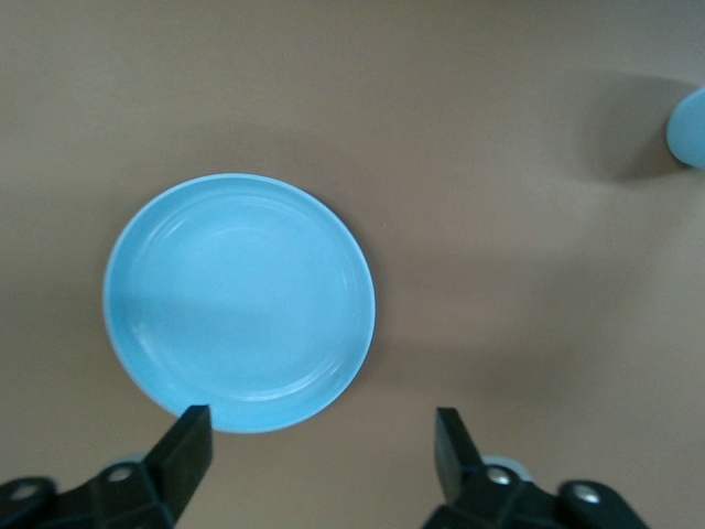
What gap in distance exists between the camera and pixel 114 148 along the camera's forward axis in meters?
0.31

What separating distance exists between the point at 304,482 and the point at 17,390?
0.25 metres

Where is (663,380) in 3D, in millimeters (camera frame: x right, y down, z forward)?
(259, 96, 355)

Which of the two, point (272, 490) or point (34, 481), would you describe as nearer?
point (34, 481)

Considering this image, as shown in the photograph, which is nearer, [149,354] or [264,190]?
[264,190]

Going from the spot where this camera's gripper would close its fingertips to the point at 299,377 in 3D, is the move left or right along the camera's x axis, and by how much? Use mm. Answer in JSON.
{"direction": "left", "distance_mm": 34}

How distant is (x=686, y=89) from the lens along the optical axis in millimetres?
312

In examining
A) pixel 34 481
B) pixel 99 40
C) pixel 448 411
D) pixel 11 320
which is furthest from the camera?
pixel 11 320

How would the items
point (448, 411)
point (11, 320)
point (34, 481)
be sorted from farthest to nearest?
point (11, 320) > point (448, 411) > point (34, 481)

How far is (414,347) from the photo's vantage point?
1.135ft

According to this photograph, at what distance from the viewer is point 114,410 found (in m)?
0.35

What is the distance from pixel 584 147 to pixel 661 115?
6.1 cm

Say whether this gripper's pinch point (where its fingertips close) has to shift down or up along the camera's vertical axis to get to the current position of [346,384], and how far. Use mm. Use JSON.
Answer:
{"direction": "down", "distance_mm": 31}

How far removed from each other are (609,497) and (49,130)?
38.6cm

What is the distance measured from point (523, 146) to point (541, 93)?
3.9cm

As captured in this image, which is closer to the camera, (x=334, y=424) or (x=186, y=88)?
(x=186, y=88)

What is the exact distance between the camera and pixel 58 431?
356mm

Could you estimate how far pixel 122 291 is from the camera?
0.32 m

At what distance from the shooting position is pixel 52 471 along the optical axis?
363mm

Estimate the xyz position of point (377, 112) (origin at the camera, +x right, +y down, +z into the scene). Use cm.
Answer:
(1.6, -11.2, 31.1)

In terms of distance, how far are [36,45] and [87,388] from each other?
0.26 metres

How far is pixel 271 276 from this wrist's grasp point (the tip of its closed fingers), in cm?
17.9

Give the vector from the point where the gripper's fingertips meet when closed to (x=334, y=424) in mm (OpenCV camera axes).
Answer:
(-7, 74, 194)

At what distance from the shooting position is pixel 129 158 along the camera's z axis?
31.5 cm

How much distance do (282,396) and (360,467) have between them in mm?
97

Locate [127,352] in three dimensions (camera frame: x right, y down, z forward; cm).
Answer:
(-17.4, 6.6, 32.3)

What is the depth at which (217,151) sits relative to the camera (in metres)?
0.32
